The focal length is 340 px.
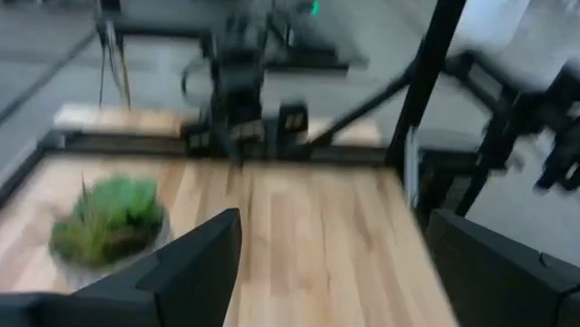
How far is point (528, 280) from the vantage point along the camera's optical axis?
0.06 m

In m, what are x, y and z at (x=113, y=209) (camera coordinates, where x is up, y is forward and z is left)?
(-0.060, 0.452, 0.230)

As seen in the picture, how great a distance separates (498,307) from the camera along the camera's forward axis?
72 mm

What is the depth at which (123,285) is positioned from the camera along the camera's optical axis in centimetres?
6.2

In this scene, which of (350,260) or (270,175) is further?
(270,175)

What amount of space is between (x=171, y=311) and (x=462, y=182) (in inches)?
44.91

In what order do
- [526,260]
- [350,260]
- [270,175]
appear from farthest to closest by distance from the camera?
[270,175], [350,260], [526,260]

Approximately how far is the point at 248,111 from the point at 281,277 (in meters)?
0.29

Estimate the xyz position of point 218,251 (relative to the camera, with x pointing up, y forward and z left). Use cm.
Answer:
(-2.2, 8.5, 1.8)

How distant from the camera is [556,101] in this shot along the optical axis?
0.75 m

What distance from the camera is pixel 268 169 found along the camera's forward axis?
0.84 meters

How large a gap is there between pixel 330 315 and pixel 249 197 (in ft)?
1.03

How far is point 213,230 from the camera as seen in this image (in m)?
0.09

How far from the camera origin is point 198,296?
0.07m

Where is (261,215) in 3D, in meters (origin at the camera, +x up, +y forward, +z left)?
(-0.109, 0.718, 0.060)

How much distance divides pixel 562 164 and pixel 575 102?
0.465ft

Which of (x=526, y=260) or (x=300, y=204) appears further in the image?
(x=300, y=204)

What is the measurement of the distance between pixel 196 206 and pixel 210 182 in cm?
8.1

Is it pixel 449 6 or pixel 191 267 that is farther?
pixel 449 6

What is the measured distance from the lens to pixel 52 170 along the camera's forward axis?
0.77 meters

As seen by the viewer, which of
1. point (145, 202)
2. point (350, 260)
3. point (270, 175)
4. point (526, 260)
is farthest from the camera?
point (270, 175)

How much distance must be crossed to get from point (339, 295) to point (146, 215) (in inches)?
13.40

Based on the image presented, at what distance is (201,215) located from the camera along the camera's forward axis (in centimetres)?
70.6
